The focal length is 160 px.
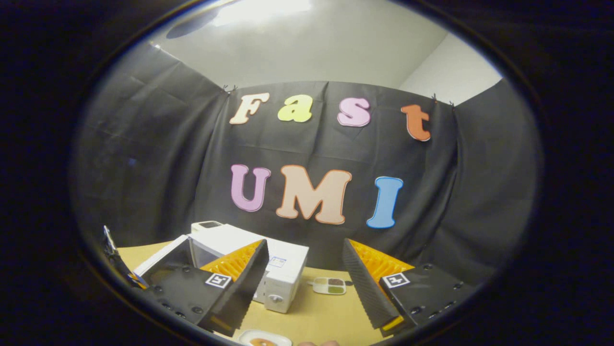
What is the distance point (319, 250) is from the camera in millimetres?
725

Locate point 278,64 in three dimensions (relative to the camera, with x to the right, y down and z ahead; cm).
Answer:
(-39.3, -174.0, 153.1)

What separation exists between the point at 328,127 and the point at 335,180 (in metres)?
0.34

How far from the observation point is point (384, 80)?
169.0 centimetres

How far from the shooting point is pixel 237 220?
848 millimetres

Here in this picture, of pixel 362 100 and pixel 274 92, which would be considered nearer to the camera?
pixel 362 100

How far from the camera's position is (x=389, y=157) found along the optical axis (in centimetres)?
70.5

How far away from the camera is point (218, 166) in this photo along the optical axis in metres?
0.93

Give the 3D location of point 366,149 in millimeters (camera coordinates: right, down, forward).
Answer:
(305, -158, 739)

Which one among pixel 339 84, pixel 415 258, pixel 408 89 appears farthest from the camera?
pixel 408 89

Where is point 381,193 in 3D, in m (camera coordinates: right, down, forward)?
(0.367, 0.097, 0.695)

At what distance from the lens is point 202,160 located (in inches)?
37.65

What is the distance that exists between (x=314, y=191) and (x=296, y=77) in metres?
2.07

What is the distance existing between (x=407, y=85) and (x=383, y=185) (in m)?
1.99

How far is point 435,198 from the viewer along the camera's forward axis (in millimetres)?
612

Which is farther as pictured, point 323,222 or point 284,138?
point 284,138

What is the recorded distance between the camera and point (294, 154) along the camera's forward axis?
2.702 feet

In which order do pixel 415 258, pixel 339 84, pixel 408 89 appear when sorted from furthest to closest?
pixel 408 89 → pixel 339 84 → pixel 415 258

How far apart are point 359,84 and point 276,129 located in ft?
2.14

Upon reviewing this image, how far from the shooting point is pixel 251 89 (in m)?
1.00

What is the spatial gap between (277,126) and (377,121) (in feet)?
1.91

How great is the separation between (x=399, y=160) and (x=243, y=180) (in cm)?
89.0

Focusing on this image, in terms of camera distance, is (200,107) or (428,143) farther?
(200,107)
